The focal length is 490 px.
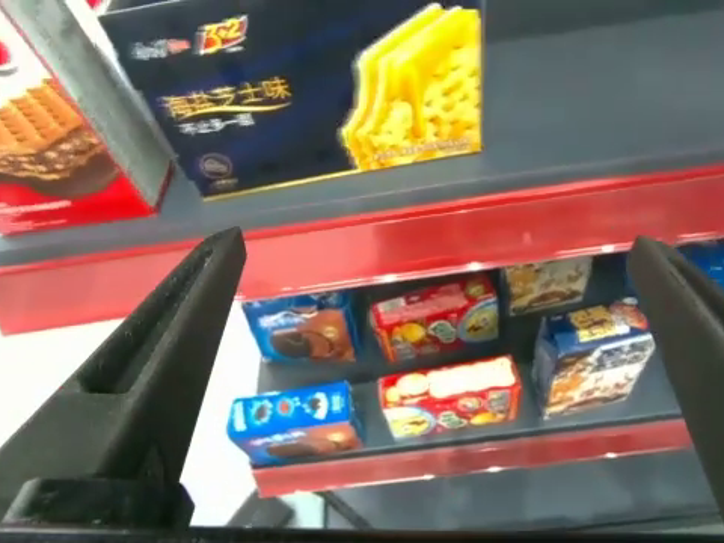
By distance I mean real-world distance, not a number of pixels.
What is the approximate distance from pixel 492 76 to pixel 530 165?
8.7cm

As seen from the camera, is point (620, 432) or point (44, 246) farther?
point (620, 432)

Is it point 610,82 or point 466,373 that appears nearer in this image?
point 610,82

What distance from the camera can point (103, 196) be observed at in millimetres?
266

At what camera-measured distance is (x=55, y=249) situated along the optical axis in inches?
11.05

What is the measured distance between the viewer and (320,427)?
1.747ft

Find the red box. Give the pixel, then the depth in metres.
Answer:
(18, 122), 0.230 metres

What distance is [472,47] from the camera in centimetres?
21.4

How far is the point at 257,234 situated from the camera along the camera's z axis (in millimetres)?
258

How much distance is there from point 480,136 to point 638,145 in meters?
0.084

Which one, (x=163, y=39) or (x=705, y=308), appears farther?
(x=163, y=39)

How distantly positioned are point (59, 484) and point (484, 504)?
936 mm

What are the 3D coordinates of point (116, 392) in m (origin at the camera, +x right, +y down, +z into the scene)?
(-0.039, 0.020, 0.083)

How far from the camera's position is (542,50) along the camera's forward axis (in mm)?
318

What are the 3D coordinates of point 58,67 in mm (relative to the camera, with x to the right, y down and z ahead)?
(-125, -85, 215)

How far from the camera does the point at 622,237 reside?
0.834 feet

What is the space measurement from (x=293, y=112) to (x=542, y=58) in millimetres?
179

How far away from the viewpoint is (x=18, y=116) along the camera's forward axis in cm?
22.7
